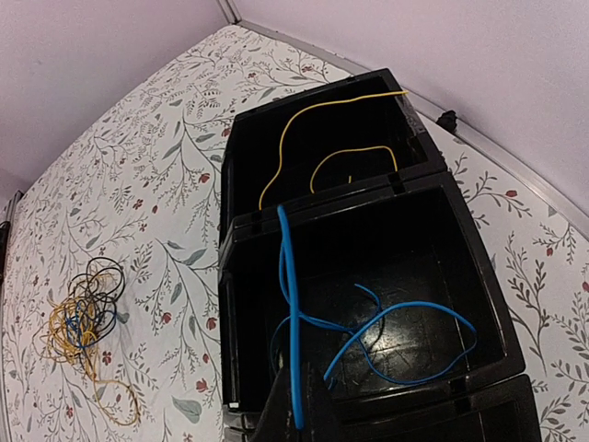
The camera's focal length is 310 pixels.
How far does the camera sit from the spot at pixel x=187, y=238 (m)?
Approximately 0.316 metres.
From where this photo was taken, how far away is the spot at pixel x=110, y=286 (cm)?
It's about 31.8 centimetres away.
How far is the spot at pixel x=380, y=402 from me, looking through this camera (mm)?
Around 121 millimetres.
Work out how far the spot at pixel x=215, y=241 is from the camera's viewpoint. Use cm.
Close to 30.1 centimetres.
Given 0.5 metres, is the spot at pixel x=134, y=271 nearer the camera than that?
yes
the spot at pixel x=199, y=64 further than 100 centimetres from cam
no
